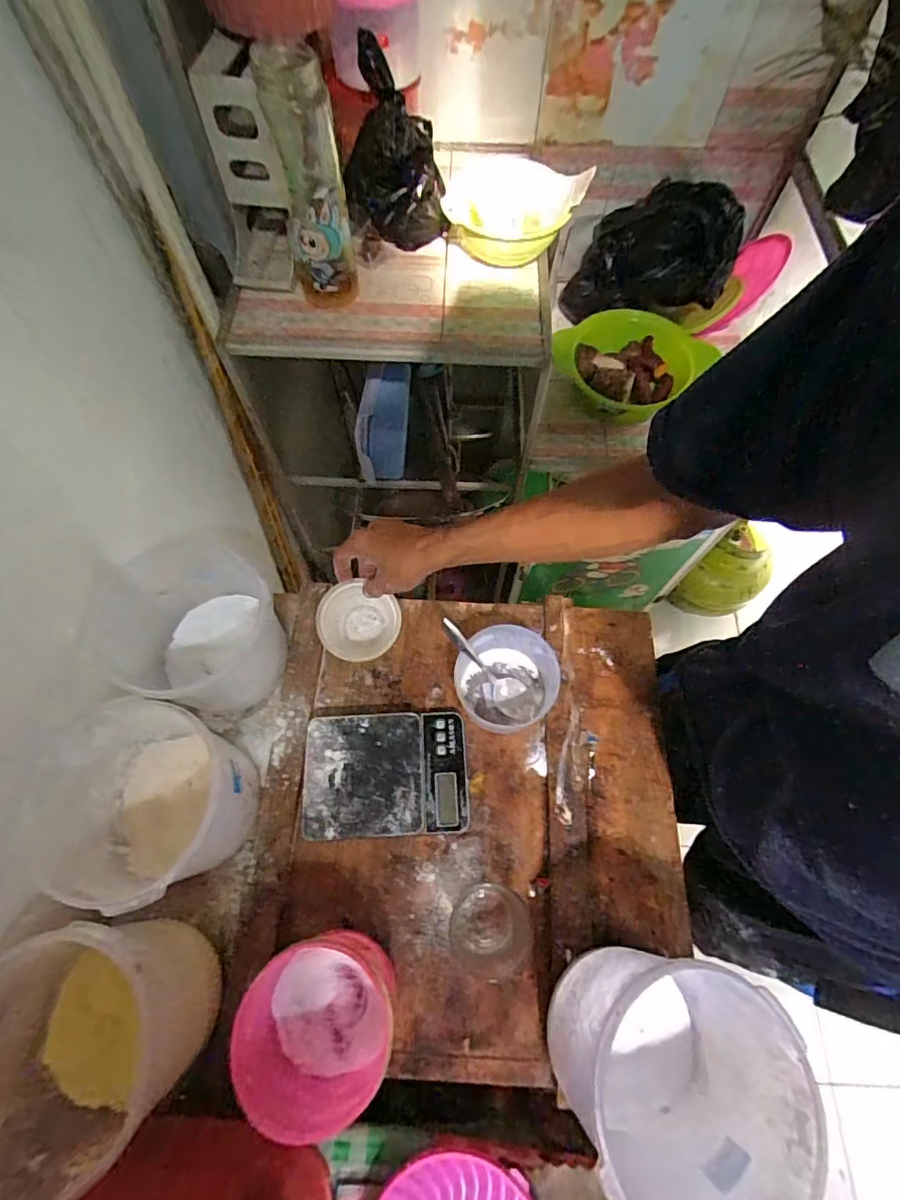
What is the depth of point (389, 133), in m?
0.555
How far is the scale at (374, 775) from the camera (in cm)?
56.8
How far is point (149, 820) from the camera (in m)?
0.424
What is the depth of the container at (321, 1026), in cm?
45.1
